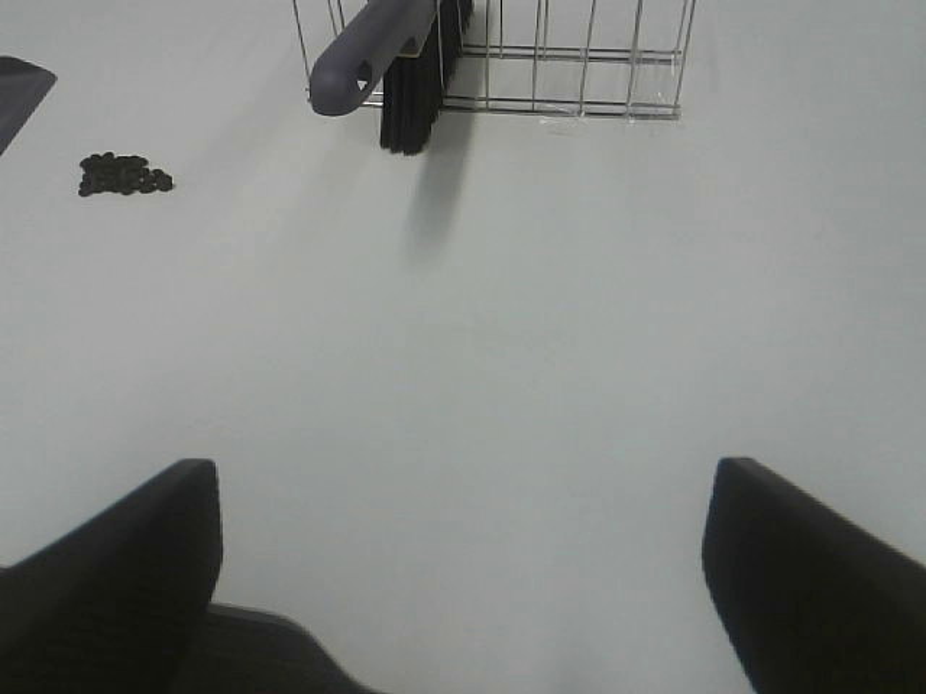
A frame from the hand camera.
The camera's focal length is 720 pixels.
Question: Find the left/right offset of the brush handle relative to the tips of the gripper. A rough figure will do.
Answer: Left by 4 centimetres.

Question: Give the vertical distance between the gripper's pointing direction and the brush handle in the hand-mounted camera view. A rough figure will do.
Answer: Up by 8 centimetres.

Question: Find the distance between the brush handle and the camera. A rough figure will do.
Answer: 44 centimetres.

